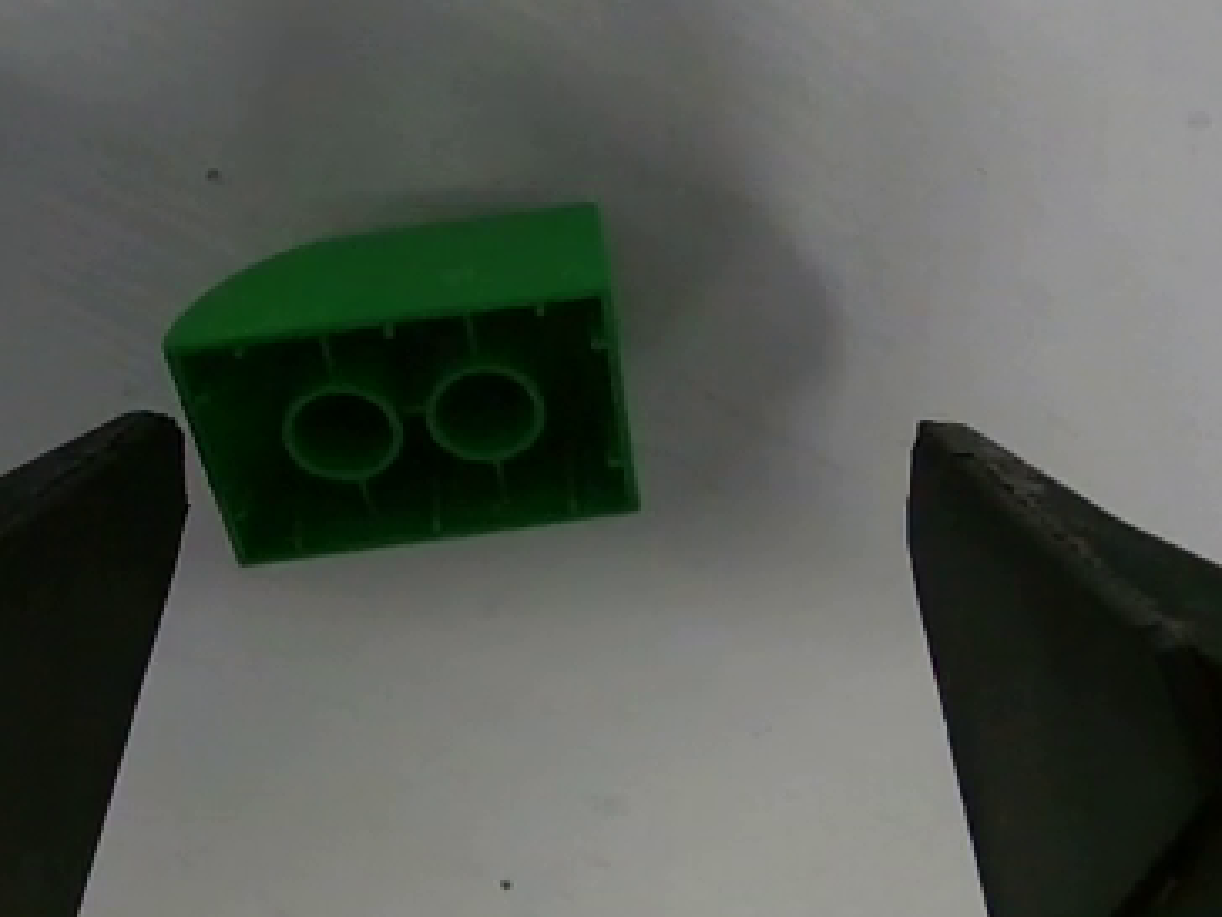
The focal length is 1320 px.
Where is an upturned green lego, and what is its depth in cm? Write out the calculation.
Position in the image: (417, 424)
Edges: (187, 417), (616, 356)
Size in the image = √((616 − 187)² + (417 − 356)²) = 433 px
True size ≈ 4.7 cm
Depth = focal length × true size ÷ size in the image = 1320 × 4.7 ÷ 433 = 14.3 cm
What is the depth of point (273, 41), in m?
0.147
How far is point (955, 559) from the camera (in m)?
0.129
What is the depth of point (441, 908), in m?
0.228
